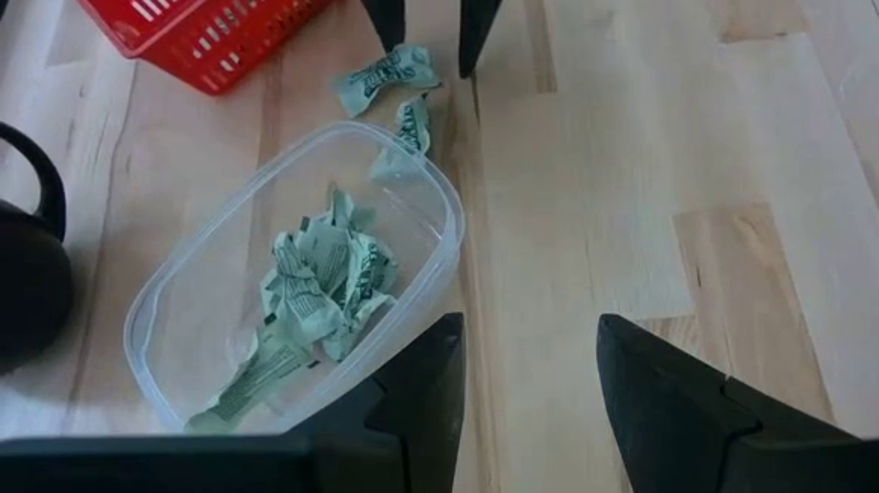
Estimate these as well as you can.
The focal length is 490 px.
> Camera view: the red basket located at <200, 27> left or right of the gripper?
Left.
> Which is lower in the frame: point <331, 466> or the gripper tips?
Point <331, 466>.
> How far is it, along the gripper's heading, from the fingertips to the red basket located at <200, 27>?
19.1 cm.
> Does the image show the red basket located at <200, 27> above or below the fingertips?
Above.
